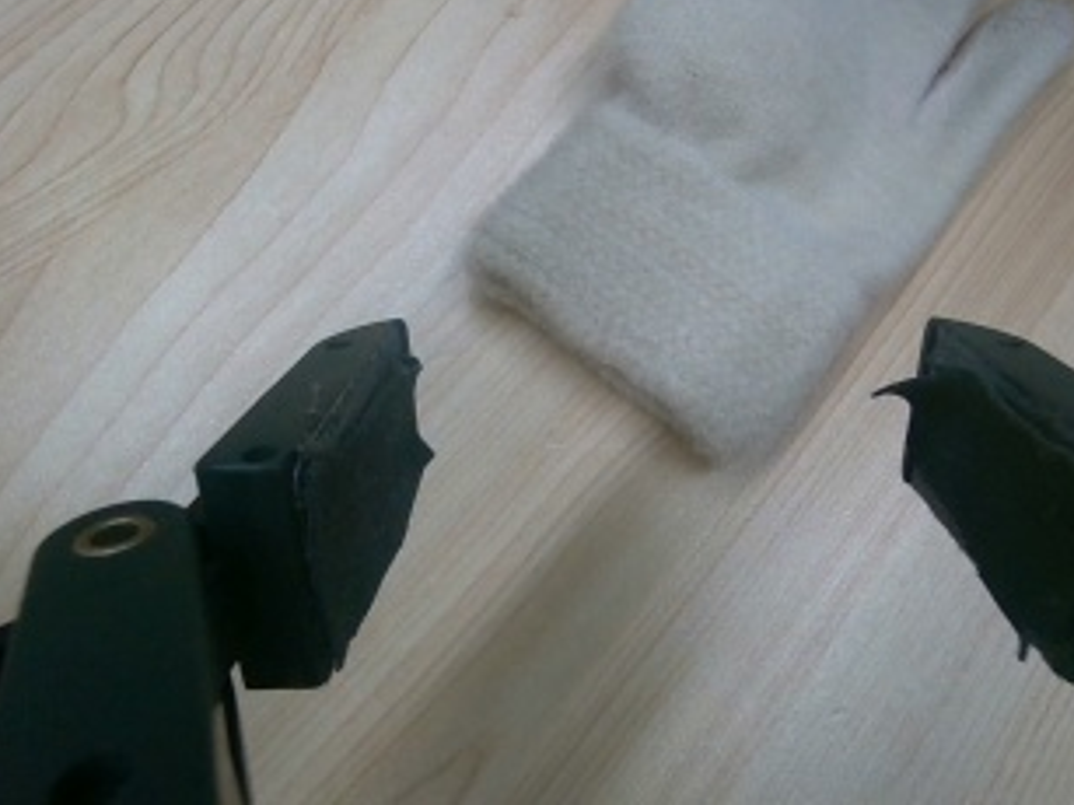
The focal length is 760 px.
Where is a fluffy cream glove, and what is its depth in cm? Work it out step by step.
Position in the image: (764, 190)
Edge pixels: (613, 28), (918, 256)
Size in the image = sqrt((918 - 613)^2 + (256 - 28)^2) = 381 px
Physical size: about 9.2 cm
Distance from the camera = focal length * physical size / size in the image = 760 * 9.2 / 381 = 18.4 cm
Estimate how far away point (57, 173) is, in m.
0.166
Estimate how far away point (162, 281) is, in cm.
16.1
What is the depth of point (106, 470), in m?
0.147
